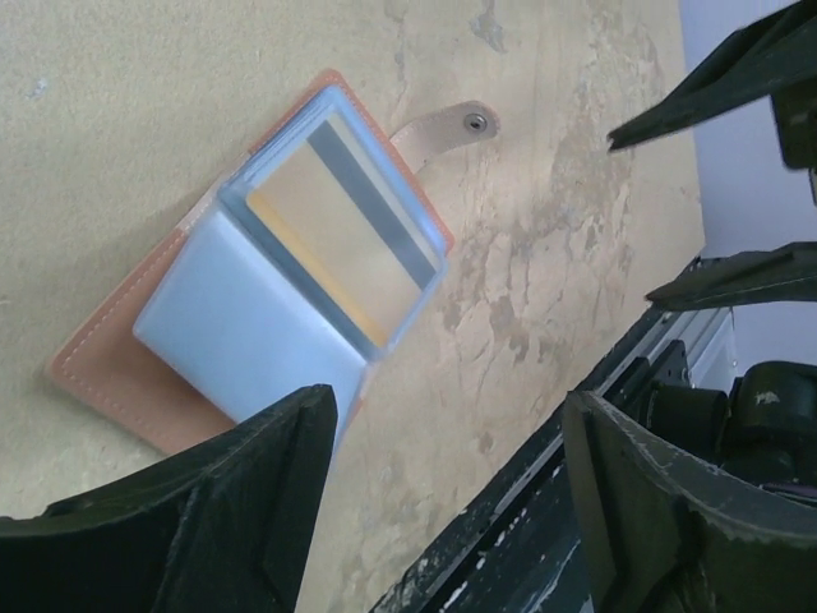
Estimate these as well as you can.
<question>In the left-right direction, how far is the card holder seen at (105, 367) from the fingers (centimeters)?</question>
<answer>Looks like 10.8 cm to the left.</answer>
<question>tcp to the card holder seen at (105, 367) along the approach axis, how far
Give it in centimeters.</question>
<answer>It's 2.0 cm.</answer>
